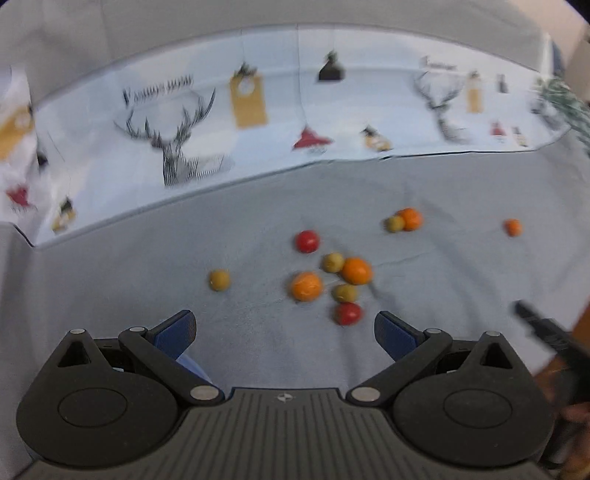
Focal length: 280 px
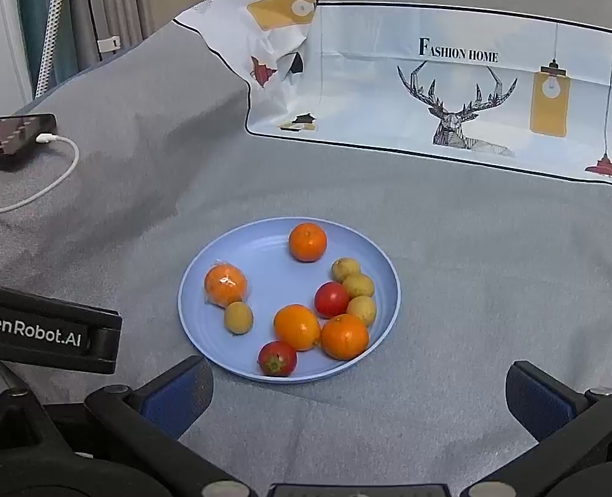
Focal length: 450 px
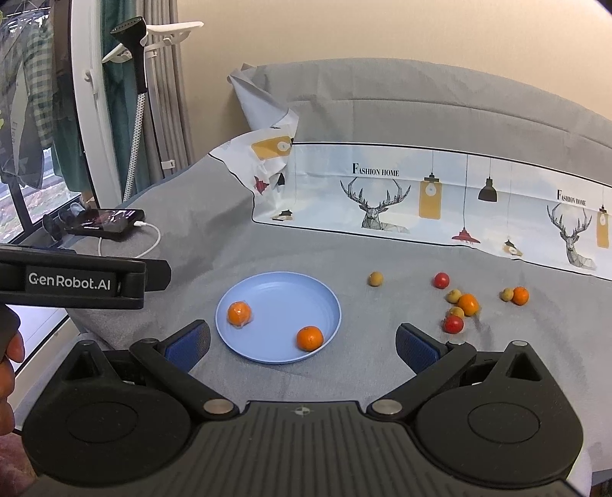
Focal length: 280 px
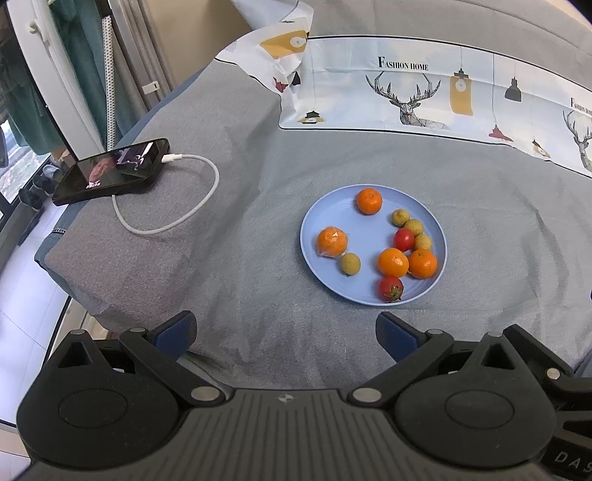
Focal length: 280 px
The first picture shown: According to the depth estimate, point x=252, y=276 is 36 centimeters from the camera.
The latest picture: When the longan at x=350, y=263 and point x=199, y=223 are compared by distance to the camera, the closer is point x=199, y=223.
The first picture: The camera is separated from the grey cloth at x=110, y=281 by 33 centimeters.
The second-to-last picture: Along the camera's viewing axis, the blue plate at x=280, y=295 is 50 centimeters out.
